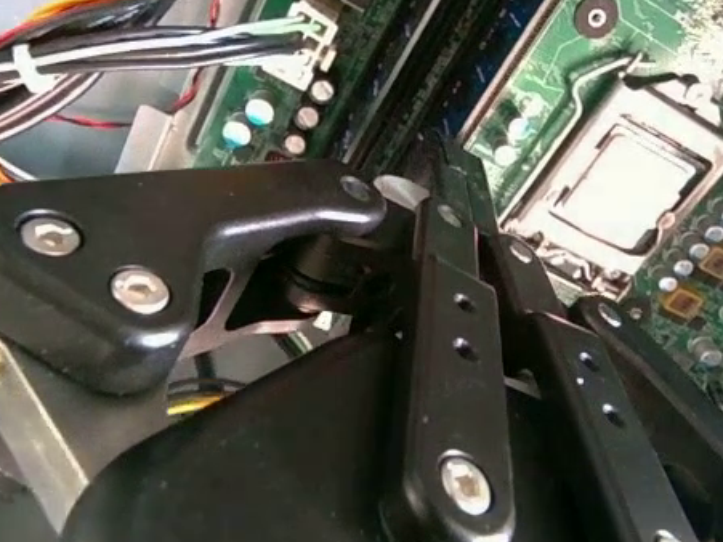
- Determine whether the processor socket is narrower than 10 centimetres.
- yes
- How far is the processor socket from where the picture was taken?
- 19 centimetres
